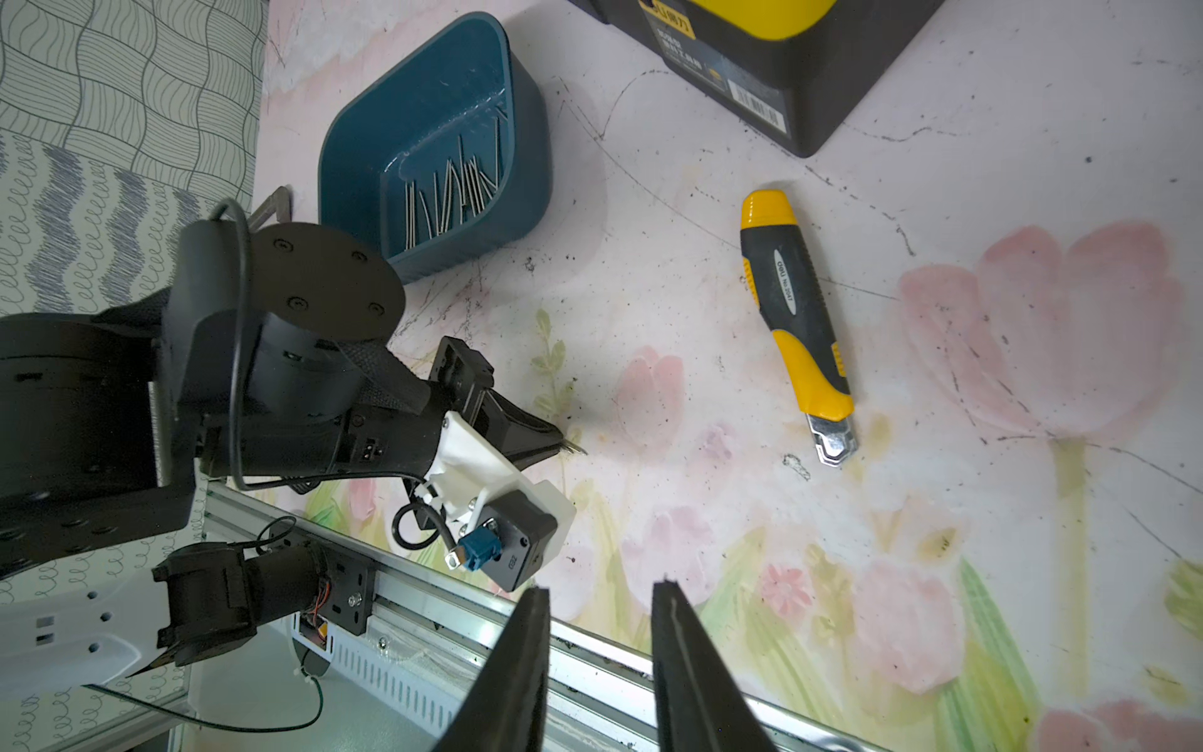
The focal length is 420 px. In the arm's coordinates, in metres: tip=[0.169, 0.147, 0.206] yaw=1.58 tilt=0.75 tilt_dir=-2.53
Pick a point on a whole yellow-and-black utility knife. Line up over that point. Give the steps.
Whole yellow-and-black utility knife: at (783, 283)
Going straight down, the gripper lands at: (744, 491)
Error right in the image ≈ 0.030 m
Error up in the image ≈ 0.116 m
Image right, in the arm's axes = (cos(yaw), sin(yaw)) = (cos(1.58), sin(1.58)) = (-0.009, 1.000)
Image up, in the arm's axes = (-sin(yaw), cos(yaw)) = (-1.000, -0.009)
Move = error right * image right + error up * image up = 0.030 * (-0.009, 1.000) + 0.116 * (-1.000, -0.009) = (-0.116, 0.029) m
Goal = tip + move = (0.169, 0.147) + (-0.116, 0.029) = (0.053, 0.176) m
Length of the move = sqrt((-0.116)^2 + 0.029^2) = 0.120 m
Lined up before the move (within 0.02 m)? 0.120 >= 0.02, so no
